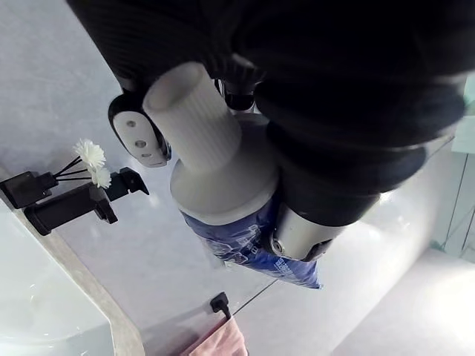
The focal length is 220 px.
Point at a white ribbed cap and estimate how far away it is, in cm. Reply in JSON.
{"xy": [183, 103], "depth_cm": 6.8}
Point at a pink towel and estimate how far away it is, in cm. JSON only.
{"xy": [225, 340], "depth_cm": 73.6}
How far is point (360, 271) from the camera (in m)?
1.208
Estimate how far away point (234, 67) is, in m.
0.070
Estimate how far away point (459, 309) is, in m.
1.223
